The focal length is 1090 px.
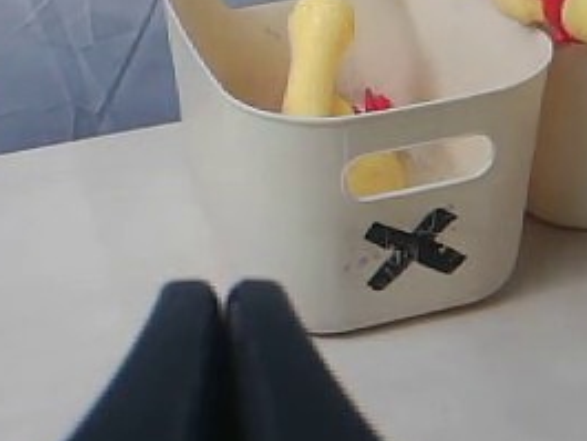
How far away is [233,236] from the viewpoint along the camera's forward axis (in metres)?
0.609

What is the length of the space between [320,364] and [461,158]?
482mm

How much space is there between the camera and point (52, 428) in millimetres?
554

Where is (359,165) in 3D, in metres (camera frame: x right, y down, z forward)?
(0.034, -0.028, 0.556)

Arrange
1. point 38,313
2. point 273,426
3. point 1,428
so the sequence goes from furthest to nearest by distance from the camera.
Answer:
point 38,313 > point 1,428 > point 273,426

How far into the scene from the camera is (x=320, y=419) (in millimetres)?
90

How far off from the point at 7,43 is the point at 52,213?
245mm

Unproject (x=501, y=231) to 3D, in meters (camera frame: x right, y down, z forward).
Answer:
(0.109, 0.005, 0.594)

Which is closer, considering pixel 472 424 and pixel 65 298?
pixel 472 424

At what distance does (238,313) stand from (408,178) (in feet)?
1.575

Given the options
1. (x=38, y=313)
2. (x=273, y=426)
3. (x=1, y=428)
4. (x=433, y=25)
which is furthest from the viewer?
(x=433, y=25)

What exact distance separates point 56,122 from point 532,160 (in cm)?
48.3

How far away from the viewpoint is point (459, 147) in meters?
0.570

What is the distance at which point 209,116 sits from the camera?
586 mm

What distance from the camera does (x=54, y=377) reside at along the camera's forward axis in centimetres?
58.1

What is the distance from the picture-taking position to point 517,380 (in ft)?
1.900

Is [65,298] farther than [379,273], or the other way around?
[65,298]

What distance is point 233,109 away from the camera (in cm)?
52.9

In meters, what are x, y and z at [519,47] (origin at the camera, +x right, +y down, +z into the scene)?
(0.122, -0.093, 0.593)

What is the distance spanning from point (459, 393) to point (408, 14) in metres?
0.263

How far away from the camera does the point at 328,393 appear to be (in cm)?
9.5

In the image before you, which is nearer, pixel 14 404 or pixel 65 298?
pixel 14 404

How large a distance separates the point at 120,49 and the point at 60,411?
417mm
